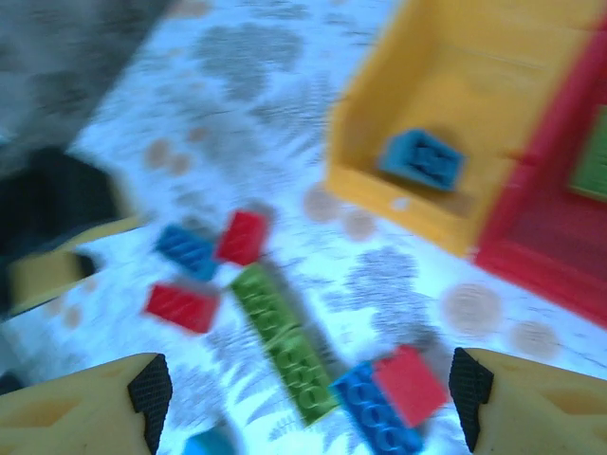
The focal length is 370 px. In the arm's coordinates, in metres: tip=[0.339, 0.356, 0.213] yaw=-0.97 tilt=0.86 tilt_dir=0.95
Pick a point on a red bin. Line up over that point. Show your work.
Red bin: pixel (550, 228)
Where the gripper would land: (402, 364)
Offset right in the picture ≈ 0.106 m
Offset up in the picture ≈ 0.085 m
Picture right, in the arm's axes = (cos(yaw), sin(yaw)) = (cos(-0.97), sin(-0.97)) = (0.565, -0.825)
Picture up, in the arm's axes = (-sin(yaw), cos(yaw)) = (0.825, 0.565)
Move = offset right × picture right + offset up × picture up = 0.106 × (0.565, -0.825) + 0.085 × (0.825, 0.565) = (0.130, -0.039) m
Target = tip + move = (0.339, 0.356) + (0.130, -0.039) = (0.469, 0.317) m
Length of the move = √(0.130² + (-0.039)²) = 0.136 m
Lined up before moving (within 0.02 m)? 0.136 ≥ 0.02, so no
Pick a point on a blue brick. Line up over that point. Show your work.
Blue brick: pixel (422, 157)
Where the gripper would land: (402, 364)
Offset right in the picture ≈ 0.029 m
Offset up in the picture ≈ 0.144 m
Picture right, in the arm's axes = (cos(yaw), sin(yaw)) = (cos(-0.97), sin(-0.97)) = (0.565, -0.825)
Picture up, in the arm's axes = (-sin(yaw), cos(yaw)) = (0.825, 0.565)
Move = offset right × picture right + offset up × picture up = 0.029 × (0.565, -0.825) + 0.144 × (0.825, 0.565) = (0.135, 0.057) m
Target = tip + move = (0.339, 0.356) + (0.135, 0.057) = (0.474, 0.413) m
Length of the move = √(0.135² + 0.057²) = 0.147 m
Lined up before moving (within 0.02 m)? 0.147 ≥ 0.02, so no
